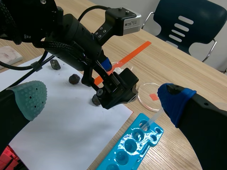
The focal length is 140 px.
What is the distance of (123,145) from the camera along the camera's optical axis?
0.265 meters

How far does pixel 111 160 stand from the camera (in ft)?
0.809

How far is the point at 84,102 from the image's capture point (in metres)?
0.329

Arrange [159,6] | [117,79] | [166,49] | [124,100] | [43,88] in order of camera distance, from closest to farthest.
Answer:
[43,88] < [117,79] < [124,100] < [166,49] < [159,6]

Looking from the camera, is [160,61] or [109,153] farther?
[160,61]

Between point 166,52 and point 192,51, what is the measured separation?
3.700 ft

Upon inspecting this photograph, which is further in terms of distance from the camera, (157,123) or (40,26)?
(157,123)

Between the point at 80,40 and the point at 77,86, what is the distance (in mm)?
191

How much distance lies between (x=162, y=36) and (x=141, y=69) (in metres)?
0.839

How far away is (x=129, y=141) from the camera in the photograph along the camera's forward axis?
0.273 m

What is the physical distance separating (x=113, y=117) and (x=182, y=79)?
274 millimetres

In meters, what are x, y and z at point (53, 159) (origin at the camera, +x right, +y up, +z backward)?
(-0.110, -0.134, -0.244)

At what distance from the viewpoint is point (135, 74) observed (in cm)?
42.1

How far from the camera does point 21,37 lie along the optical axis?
13.8 cm

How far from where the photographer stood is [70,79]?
0.345 metres

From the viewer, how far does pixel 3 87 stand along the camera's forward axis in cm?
31.3

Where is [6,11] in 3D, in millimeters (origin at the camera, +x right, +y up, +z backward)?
(-95, 64, -120)
